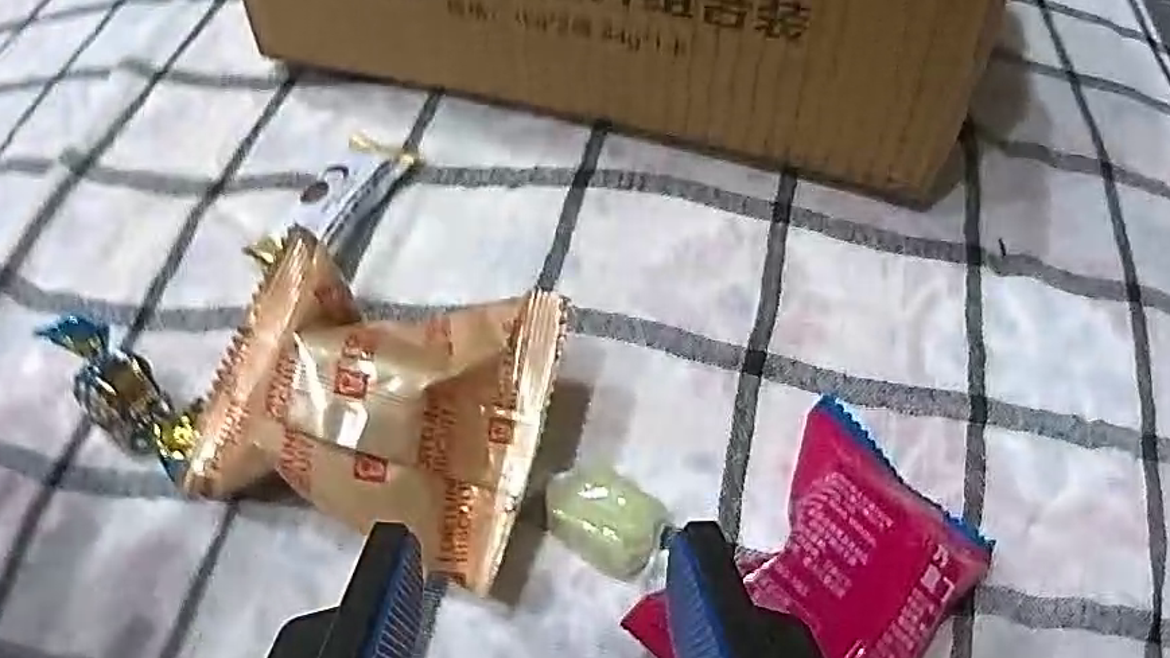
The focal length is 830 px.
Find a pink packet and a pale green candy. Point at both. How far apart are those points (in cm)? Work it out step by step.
Pink packet: pixel (870, 553), depth ≈ 15.4 cm
Pale green candy: pixel (601, 513), depth ≈ 17.8 cm
Gap across the image ≈ 5.4 cm
Depth gap = 17.8 − 15.4 = 2.4 cm
Total distance = √(gap across the image² + depth gap²) = √(5.4² + 2.4²) = 5.9 cm
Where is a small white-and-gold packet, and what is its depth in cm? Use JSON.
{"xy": [345, 190], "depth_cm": 23.5}
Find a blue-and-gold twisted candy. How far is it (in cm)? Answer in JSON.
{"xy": [123, 398], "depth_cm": 19.2}
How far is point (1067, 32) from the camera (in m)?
0.286
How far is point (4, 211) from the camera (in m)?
0.256
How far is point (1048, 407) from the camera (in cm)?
19.4
